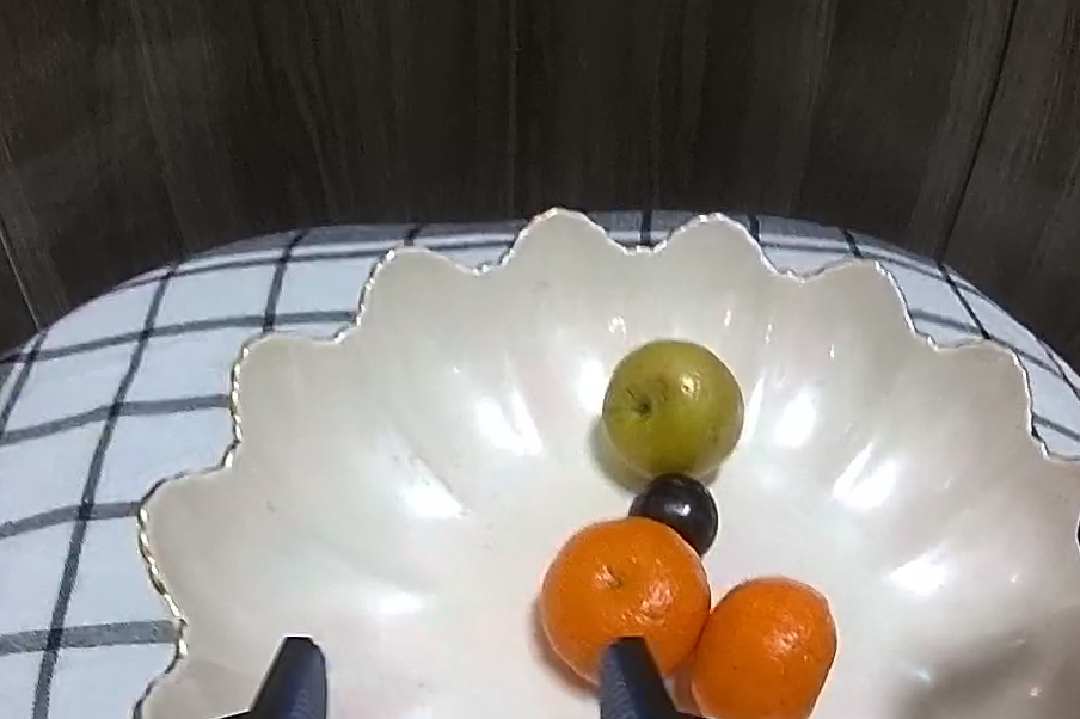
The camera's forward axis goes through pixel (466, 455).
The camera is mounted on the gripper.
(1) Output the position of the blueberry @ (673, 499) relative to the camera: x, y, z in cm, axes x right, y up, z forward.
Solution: (6.5, -1.0, 21.6)
